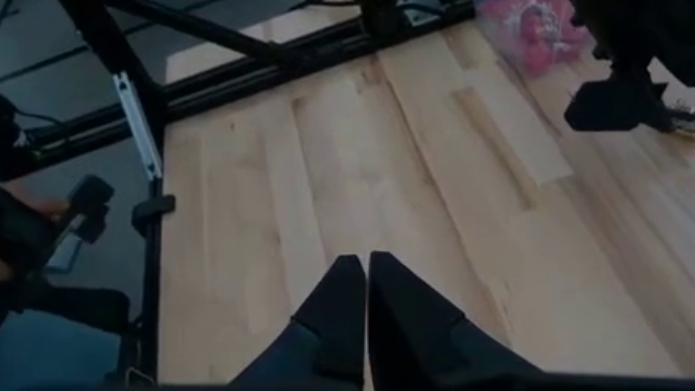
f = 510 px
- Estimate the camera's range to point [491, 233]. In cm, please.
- approx. 52.2 centimeters
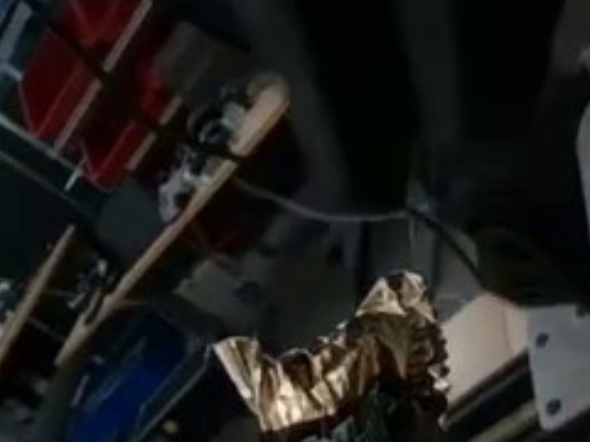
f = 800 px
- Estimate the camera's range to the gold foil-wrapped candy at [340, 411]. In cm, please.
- approx. 9.8 centimeters
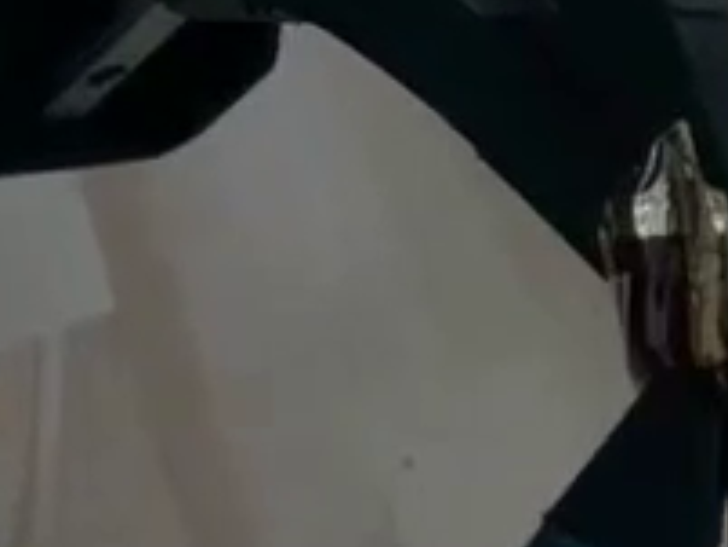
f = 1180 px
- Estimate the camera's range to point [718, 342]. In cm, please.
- approx. 10.9 centimeters
